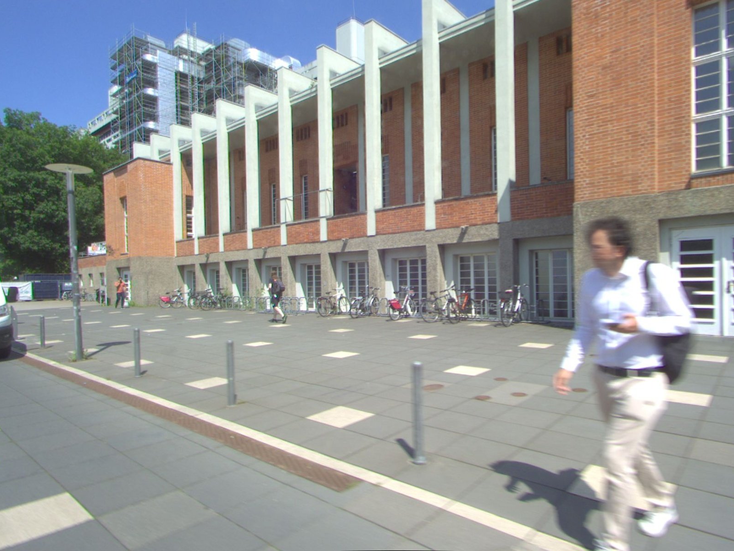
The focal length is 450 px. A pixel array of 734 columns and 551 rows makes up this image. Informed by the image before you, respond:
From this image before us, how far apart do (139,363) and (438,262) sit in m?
11.0

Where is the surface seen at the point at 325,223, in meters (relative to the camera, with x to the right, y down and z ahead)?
(-1.86, -2.26, 20.57)

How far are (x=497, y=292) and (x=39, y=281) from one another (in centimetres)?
4977

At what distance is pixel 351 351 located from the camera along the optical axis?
951cm

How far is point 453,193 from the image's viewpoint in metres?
18.8

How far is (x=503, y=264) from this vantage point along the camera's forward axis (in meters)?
14.6

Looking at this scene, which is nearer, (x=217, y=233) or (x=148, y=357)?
(x=148, y=357)

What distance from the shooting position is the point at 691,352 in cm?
229

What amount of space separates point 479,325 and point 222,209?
18566 mm

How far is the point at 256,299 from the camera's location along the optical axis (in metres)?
24.5

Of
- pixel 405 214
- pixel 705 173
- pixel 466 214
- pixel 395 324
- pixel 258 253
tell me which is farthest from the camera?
pixel 258 253

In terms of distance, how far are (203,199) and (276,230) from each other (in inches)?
329

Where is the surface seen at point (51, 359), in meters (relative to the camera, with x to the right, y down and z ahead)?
(-6.52, 1.68, 9.75)

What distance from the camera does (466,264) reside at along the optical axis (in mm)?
16549

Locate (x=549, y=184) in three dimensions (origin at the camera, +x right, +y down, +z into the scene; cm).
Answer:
(664, -319, 1605)

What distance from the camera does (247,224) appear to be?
98.1 feet

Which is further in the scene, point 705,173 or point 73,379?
point 705,173

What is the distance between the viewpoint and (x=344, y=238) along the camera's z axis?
1967 centimetres

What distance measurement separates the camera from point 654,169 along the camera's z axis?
9846 millimetres

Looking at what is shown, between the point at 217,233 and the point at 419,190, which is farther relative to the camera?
the point at 217,233

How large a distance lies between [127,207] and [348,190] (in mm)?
16745

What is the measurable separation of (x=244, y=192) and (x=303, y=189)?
5.95 meters

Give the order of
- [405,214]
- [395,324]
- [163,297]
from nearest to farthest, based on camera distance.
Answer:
[395,324] → [405,214] → [163,297]
